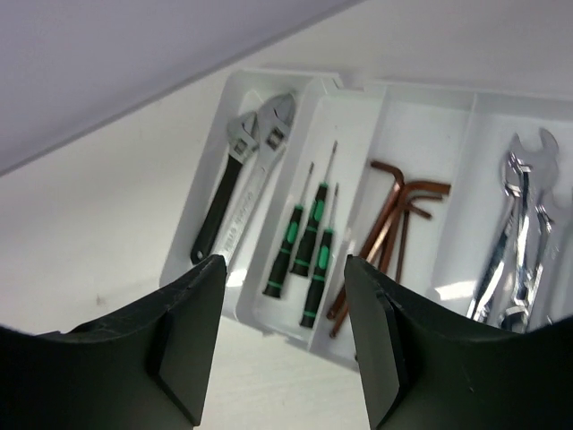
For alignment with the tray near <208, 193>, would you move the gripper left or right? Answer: left
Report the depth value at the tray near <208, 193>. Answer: around 416 mm
